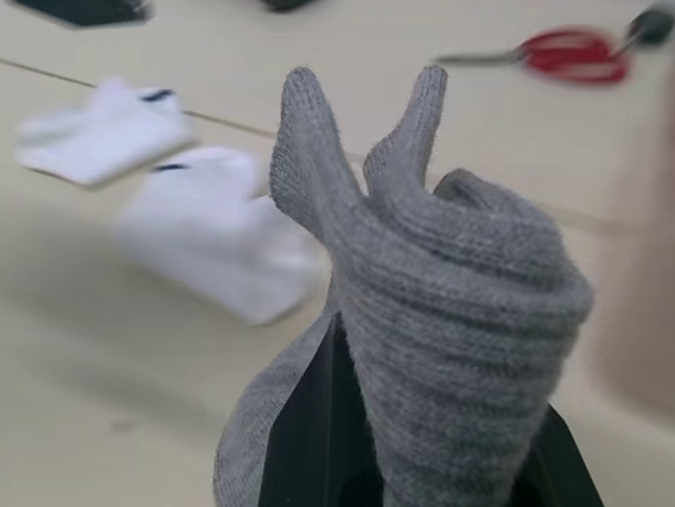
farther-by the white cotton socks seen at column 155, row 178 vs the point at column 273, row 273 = 2.8 in
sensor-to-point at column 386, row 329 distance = 2.2 in
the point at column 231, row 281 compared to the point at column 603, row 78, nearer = the point at column 231, row 281
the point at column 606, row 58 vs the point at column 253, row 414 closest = the point at column 253, row 414
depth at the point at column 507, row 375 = 2.0 in
